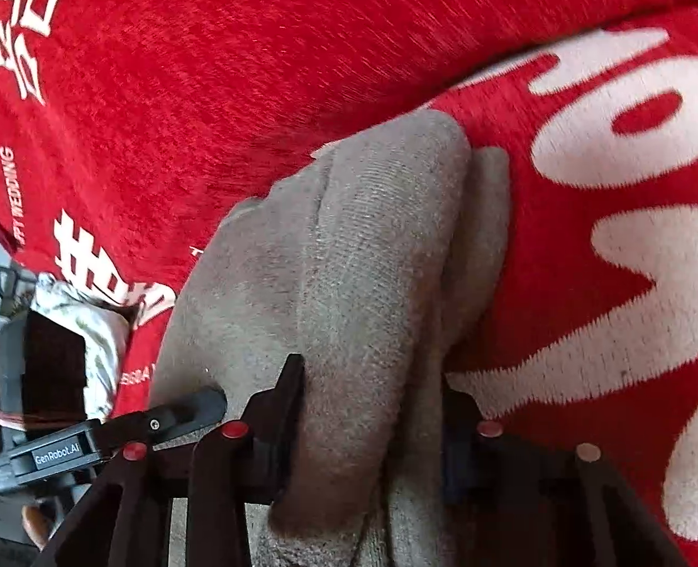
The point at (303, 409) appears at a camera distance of 96 millimeters.
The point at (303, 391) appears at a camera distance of 101 millimeters.
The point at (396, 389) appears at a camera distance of 94 millimeters.
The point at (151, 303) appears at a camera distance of 627 millimeters.
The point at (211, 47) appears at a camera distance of 156 millimeters.
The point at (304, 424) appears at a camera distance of 92 millimeters.
